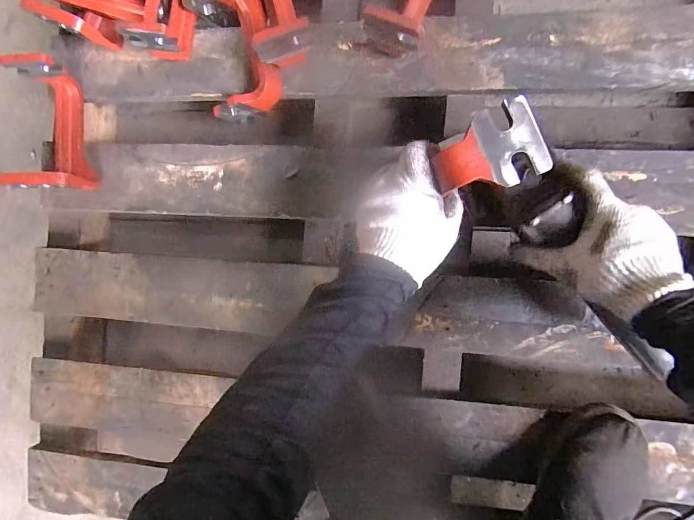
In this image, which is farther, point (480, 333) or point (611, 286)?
point (480, 333)

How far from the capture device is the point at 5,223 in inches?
27.17

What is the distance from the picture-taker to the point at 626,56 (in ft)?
1.591

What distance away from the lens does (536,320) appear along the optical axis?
0.494 m

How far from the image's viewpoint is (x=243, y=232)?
0.618 meters

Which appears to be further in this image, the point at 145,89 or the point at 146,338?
the point at 146,338

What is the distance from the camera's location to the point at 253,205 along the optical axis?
1.743 feet

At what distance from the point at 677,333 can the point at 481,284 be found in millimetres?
215

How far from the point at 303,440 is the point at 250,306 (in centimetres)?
29.7

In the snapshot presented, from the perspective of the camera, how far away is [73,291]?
56.2cm

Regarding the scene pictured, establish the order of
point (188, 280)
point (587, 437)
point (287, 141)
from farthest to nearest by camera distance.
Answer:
point (287, 141), point (188, 280), point (587, 437)

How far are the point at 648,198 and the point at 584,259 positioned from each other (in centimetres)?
19.9

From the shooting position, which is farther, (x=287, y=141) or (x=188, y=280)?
(x=287, y=141)

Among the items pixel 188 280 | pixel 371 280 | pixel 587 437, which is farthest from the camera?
pixel 188 280

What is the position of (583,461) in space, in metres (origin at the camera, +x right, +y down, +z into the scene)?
(0.269, 0.231, 0.464)

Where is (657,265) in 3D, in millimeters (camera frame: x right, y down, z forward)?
(261, 5, 346)

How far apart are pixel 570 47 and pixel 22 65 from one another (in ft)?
2.284

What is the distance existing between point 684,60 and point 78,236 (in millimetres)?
848

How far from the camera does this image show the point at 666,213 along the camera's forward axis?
0.479 m

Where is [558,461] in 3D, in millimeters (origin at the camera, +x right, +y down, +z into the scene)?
(249, 240, 479)

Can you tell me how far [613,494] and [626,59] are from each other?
19.87 inches

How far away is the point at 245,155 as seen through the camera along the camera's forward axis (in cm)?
53.2

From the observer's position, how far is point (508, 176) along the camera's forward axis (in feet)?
1.125
